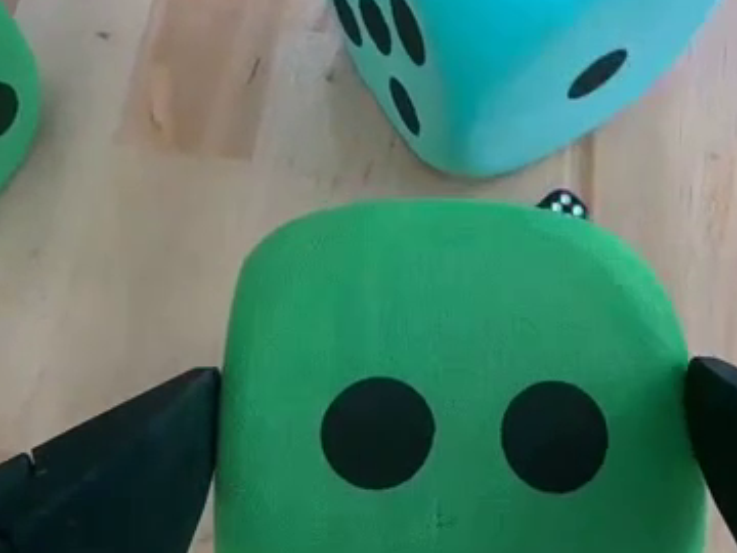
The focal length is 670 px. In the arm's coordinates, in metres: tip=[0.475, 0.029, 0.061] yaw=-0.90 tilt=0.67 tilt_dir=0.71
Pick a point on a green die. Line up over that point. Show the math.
Green die: at (461, 427)
Spot straight below the gripper: (472, 404)
Error right in the image ~ -0.002 m
Error up in the image ~ -0.005 m
Image right, in the arm's axes = (cos(yaw), sin(yaw)) = (cos(-0.90), sin(-0.90)) = (0.622, -0.783)
Image up, in the arm's axes = (-sin(yaw), cos(yaw)) = (0.783, 0.622)
Move = error right * image right + error up * image up = -0.002 * (0.622, -0.783) + (-0.005) * (0.783, 0.622) = (-0.005, -0.002) m
Target = tip + move = (0.475, 0.029) + (-0.005, -0.002) = (0.470, 0.027) m
Distance to move = sqrt((-0.005)**2 + (-0.002)**2) = 0.005 m
Lined up to begin with (within 0.02 m)? 0.005 < 0.02, so yes
